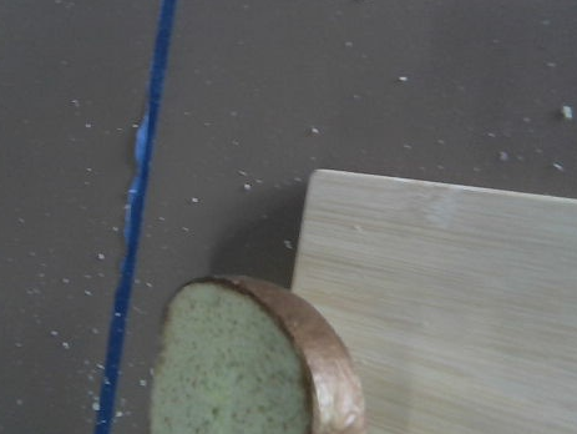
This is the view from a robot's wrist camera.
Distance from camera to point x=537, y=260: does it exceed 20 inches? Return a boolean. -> false
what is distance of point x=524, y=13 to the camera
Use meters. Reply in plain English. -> The distance between the lens and point x=524, y=13 is 0.227 meters.
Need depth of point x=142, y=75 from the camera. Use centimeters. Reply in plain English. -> The estimated depth of point x=142, y=75 from the camera is 30.7 centimeters.
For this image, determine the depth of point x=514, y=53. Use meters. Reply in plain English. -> Relative to the camera, point x=514, y=53 sits at a depth of 0.227 meters.
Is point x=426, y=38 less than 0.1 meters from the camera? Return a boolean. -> false
